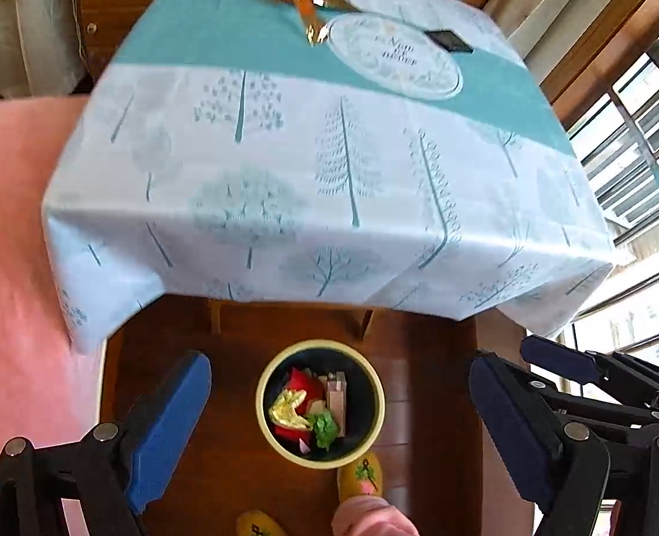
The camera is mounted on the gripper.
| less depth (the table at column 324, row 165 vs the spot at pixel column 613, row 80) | the table at column 324, row 165 |
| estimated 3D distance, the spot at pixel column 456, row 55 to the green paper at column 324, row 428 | 0.685 m |
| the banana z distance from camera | not visible |
